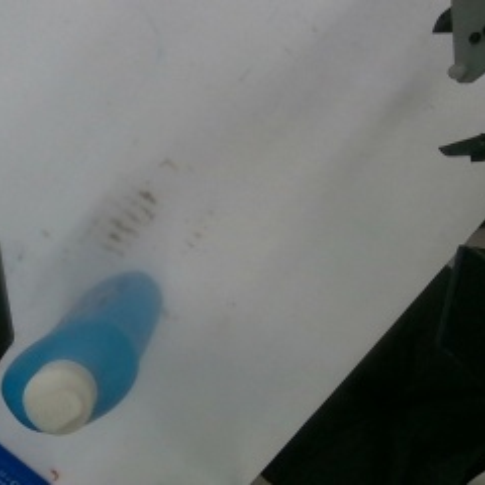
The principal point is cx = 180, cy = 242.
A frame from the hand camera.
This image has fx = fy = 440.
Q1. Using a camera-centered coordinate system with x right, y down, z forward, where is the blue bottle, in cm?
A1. [-4.5, 5.4, 21.9]

